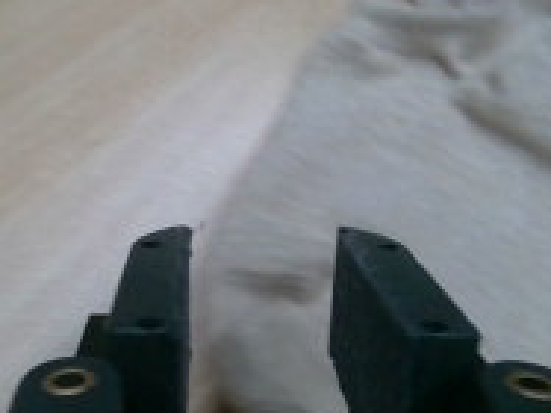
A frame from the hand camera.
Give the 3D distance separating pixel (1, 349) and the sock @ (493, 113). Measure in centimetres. Around 12.5cm.
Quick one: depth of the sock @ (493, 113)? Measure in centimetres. Looks like 16.2cm.
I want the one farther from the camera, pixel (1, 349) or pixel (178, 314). Farther: pixel (1, 349)
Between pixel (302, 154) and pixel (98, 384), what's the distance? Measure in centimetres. Straight line: 9.9cm.
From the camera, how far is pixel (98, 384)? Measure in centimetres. 6.7cm, roughly.
